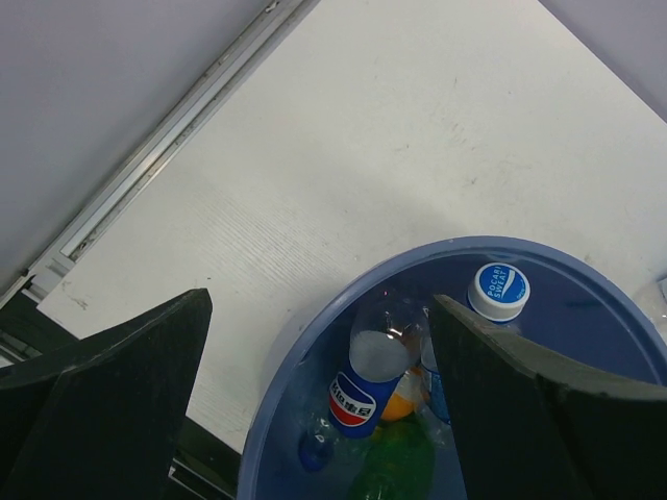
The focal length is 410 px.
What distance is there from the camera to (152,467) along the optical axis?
0.104 meters

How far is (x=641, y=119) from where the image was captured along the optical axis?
582 mm

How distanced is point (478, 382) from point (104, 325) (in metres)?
0.405

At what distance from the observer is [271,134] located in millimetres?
464

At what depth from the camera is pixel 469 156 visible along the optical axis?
0.516 meters

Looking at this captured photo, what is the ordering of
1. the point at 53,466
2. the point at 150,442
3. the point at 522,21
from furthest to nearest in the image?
the point at 522,21
the point at 150,442
the point at 53,466

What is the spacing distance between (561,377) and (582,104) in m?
0.620

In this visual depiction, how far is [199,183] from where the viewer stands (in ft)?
1.450

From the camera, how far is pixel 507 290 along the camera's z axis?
0.711ft

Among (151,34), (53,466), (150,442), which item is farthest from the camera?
(151,34)

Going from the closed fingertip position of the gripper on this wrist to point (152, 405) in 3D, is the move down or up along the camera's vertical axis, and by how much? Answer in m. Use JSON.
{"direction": "down", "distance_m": 0.021}

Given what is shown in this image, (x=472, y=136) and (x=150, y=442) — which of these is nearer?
(x=150, y=442)

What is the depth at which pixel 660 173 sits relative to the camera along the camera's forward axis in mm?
579

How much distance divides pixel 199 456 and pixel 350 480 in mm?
157

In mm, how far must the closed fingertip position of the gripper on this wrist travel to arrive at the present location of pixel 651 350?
197

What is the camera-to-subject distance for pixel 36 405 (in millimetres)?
63

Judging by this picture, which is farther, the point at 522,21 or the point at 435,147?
the point at 522,21

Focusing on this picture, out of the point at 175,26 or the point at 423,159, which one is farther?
the point at 423,159

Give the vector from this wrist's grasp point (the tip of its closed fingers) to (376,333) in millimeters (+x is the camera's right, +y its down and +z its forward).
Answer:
(39, 42, 158)

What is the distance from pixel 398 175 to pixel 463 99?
0.458ft

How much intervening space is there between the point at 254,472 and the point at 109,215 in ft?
1.202

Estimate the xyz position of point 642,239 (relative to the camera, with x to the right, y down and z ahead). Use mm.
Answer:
(432, -22, 562)

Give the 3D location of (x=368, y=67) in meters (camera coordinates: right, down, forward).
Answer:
(0.045, -0.229, 0.499)

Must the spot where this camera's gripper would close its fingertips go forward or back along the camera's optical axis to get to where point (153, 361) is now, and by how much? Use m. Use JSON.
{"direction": "back", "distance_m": 0.046}

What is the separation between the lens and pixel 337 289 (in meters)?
0.462

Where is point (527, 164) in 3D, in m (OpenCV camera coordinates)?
(0.258, -0.119, 0.534)

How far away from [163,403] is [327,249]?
0.360 m
